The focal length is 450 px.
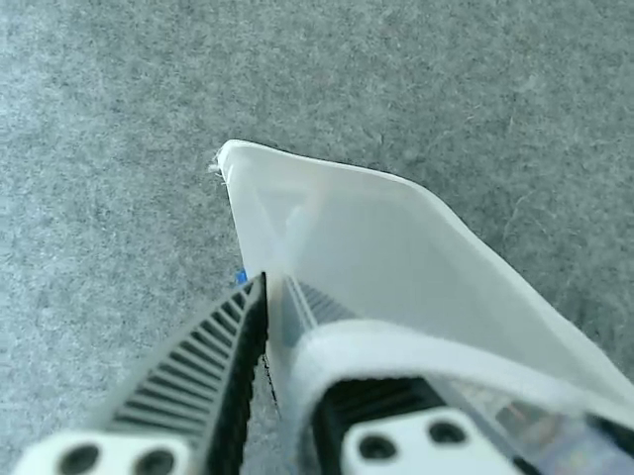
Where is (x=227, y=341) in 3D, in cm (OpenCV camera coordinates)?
(-2.0, 2.3, 10.2)

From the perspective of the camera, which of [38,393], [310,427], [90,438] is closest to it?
[90,438]

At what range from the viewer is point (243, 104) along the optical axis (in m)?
0.277

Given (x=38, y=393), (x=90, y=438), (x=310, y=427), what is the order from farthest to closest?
(x=38, y=393), (x=310, y=427), (x=90, y=438)

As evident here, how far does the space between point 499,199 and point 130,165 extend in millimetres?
230

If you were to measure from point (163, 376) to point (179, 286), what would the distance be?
0.589 feet

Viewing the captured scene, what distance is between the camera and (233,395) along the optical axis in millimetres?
90

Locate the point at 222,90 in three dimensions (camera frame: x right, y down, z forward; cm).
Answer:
(-5.8, -9.2, 27.6)

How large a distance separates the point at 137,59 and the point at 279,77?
8.6 cm

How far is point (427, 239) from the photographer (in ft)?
0.925

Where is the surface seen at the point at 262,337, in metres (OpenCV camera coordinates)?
(-0.015, 0.027, 0.122)

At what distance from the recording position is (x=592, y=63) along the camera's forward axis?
0.998ft

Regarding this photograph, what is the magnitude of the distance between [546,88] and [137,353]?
30.8 cm

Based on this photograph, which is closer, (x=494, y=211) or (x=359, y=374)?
(x=359, y=374)

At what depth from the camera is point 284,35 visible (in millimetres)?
285

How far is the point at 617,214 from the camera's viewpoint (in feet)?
0.974

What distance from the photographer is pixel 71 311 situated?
0.254 metres

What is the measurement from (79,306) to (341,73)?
21.0 cm

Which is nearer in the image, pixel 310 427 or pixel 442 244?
pixel 310 427

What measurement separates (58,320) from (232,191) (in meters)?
0.121

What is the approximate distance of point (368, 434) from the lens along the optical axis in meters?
0.072

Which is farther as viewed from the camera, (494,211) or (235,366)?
(494,211)

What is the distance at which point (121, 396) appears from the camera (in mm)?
85
